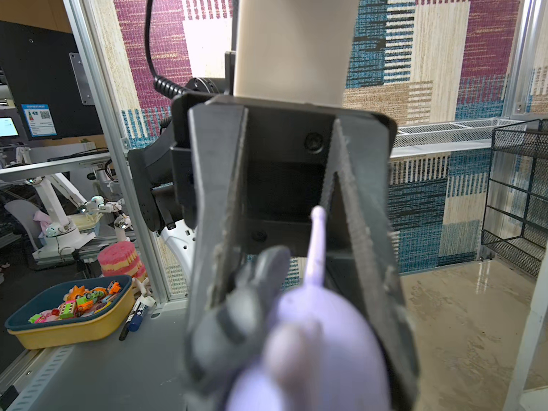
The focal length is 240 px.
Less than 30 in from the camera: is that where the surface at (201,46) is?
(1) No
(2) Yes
2
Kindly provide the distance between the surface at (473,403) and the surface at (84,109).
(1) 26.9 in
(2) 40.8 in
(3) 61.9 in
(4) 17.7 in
2
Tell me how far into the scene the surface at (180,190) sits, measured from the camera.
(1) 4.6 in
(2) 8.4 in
1
